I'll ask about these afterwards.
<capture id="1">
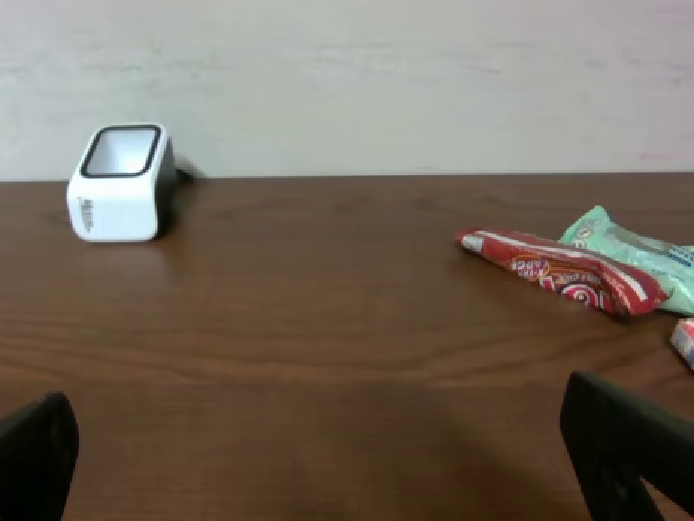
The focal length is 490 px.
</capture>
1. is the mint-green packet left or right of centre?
right
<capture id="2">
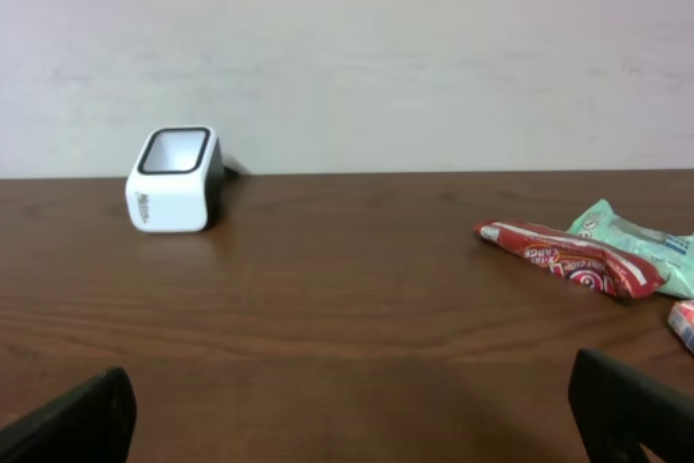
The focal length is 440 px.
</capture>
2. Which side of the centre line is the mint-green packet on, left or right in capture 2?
right
